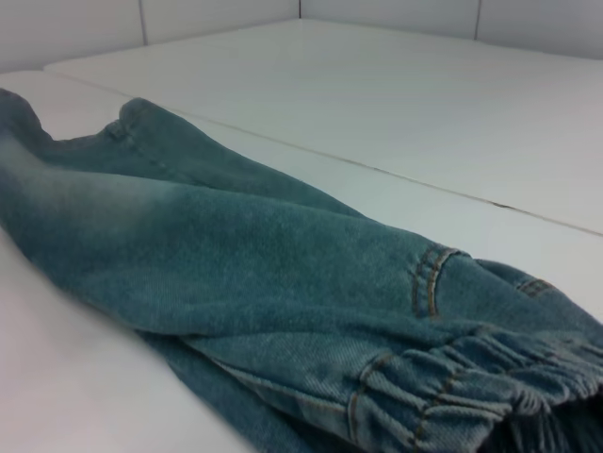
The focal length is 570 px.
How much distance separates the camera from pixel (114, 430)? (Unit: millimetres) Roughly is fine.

235

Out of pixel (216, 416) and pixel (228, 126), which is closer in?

pixel (216, 416)

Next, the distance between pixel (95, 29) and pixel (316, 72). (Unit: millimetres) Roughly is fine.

341

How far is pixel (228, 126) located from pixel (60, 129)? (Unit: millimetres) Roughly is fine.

165

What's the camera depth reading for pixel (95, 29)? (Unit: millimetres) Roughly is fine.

858

